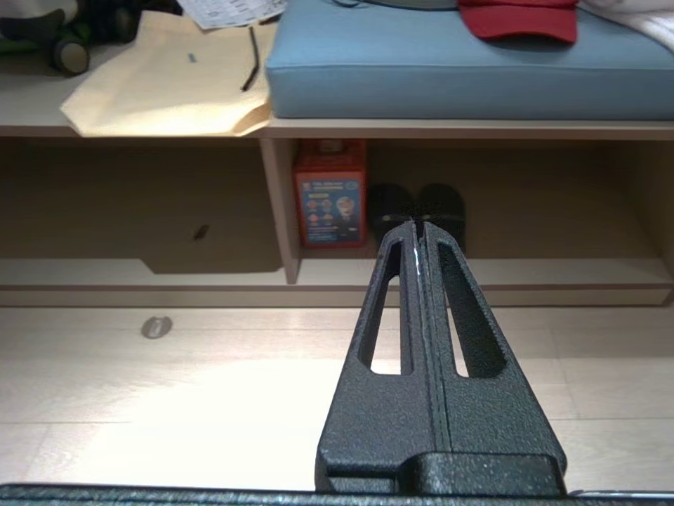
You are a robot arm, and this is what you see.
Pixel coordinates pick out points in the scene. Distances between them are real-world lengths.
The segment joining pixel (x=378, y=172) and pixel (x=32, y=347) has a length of 83.2cm.
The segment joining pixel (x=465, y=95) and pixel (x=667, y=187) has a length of 57.9cm.
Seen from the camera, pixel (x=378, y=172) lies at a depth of 115.6cm.
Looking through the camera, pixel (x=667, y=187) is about 90.0cm away.
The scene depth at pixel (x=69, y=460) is 77.9cm.
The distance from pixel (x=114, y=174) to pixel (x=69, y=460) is 69.9cm.
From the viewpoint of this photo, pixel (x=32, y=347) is 94.1cm away.
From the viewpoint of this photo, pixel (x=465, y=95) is 64.7cm away.
